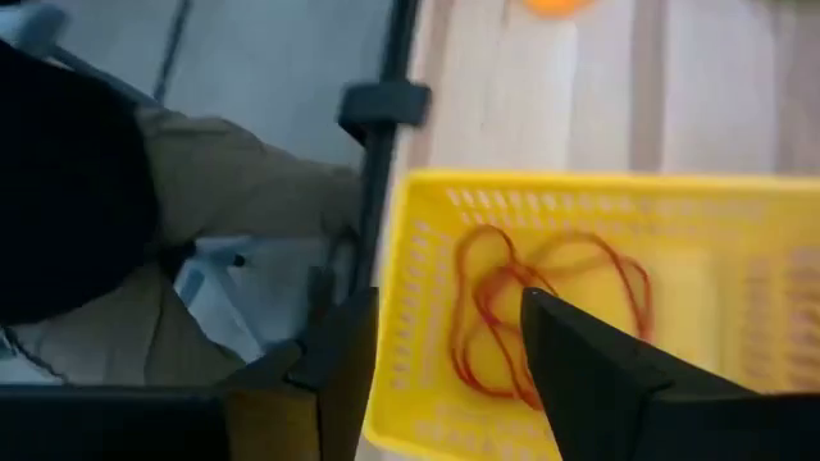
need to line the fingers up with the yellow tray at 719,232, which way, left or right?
right
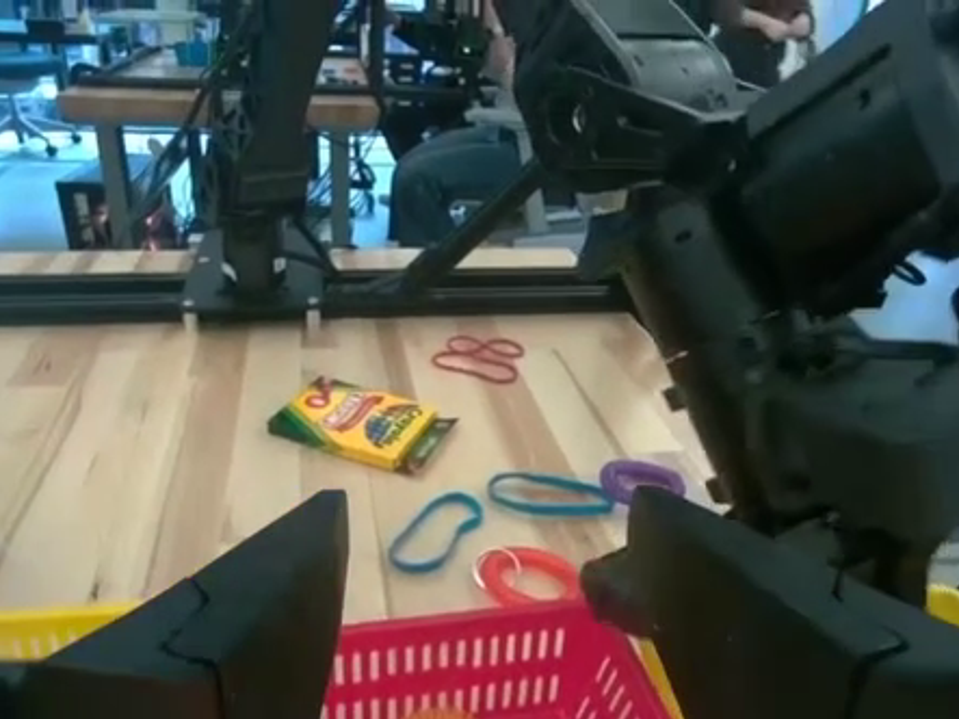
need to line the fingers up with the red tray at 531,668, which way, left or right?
right
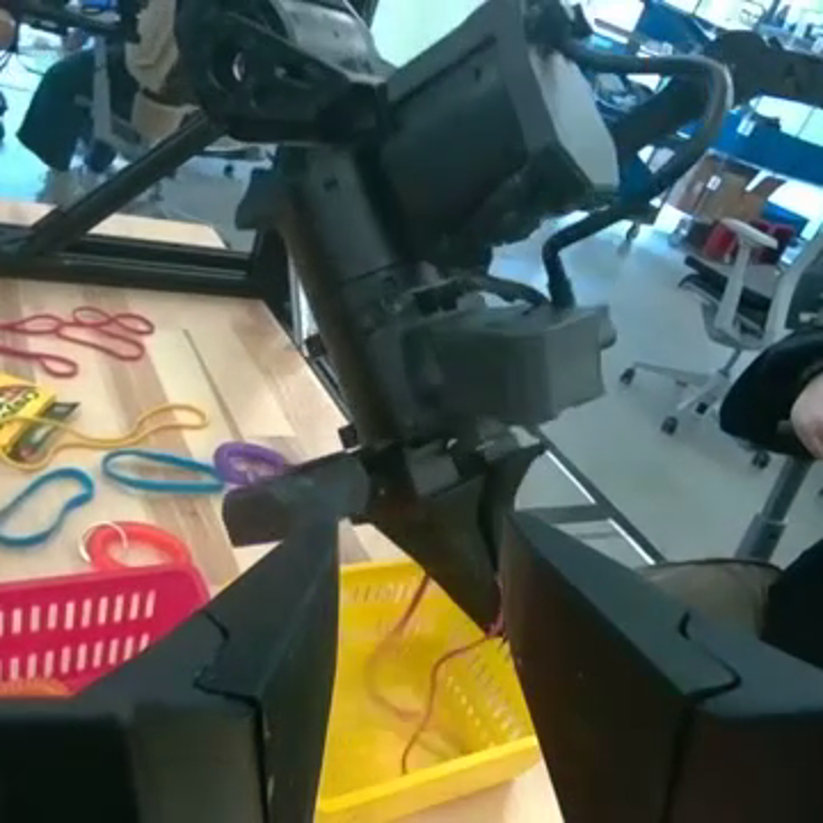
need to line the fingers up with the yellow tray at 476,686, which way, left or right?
right
